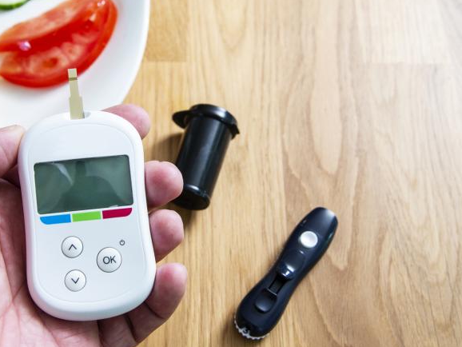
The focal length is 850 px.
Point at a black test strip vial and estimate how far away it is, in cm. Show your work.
Pixel: (202, 151)
Edges: (193, 209), (211, 104)
Size in pixels = sqrt((211 - 193)**2 + (209 - 104)**2) = 107 px
Physical size ~ 5.9 cm
Depth = focal length * physical size / size in pixels = 850 * 5.9 / 107 = 46.9 cm
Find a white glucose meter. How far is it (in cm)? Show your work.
Pixel: (85, 213)
Edges: (73, 69), (93, 319)
Size in pixels = sqrt((93 - 73)**2 + (319 - 69)**2) = 251 px
Physical size ~ 11.7 cm
Depth = focal length * physical size / size in pixels = 850 * 11.7 / 251 = 39.6 cm
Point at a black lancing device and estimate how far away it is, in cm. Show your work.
Pixel: (285, 274)
Edges: (243, 336), (329, 211)
Size in pixels = sqrt((329 - 243)**2 + (336 - 211)**2) = 152 px
Physical size ~ 8.1 cm
Depth = focal length * physical size / size in pixels = 850 * 8.1 / 152 = 45.3 cm
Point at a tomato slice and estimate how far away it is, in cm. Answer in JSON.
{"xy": [49, 24], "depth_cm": 49.8}
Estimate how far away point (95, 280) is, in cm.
39.2
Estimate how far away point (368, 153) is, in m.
0.506
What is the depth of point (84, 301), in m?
0.388
